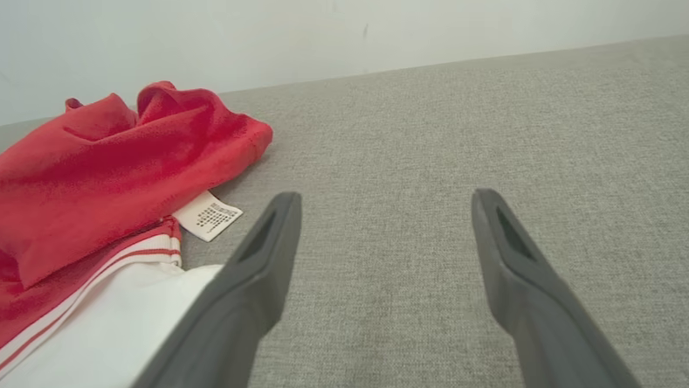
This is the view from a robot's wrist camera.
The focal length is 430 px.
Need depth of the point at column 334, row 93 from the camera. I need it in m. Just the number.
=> 0.390
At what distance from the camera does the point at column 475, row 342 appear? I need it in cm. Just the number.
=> 16.4
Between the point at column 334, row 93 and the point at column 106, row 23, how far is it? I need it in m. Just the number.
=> 0.435
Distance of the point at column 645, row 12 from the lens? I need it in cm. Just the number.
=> 46.6
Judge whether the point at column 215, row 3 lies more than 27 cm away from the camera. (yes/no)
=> yes
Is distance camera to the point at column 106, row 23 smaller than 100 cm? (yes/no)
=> yes
